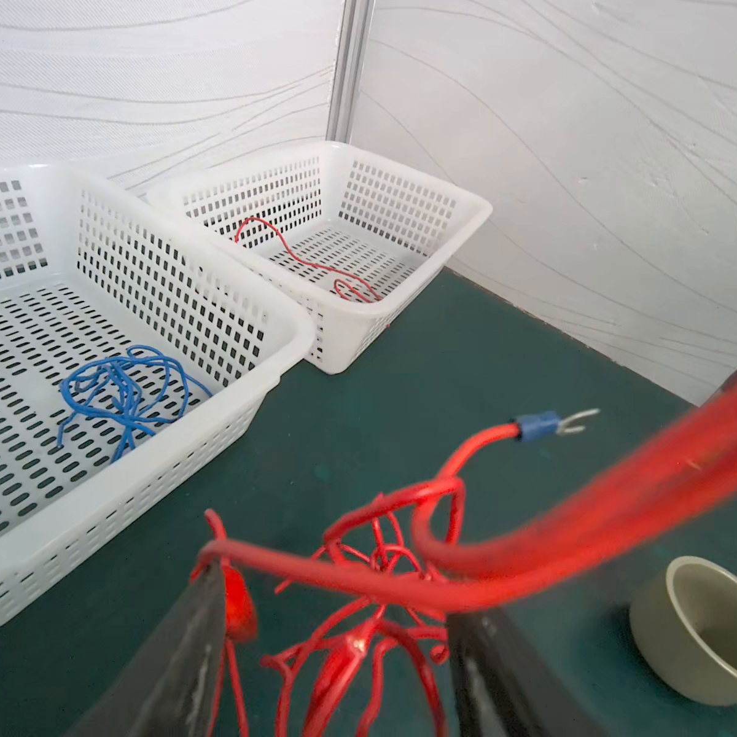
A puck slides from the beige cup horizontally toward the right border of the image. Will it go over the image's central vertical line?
No

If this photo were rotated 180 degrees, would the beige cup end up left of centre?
Yes

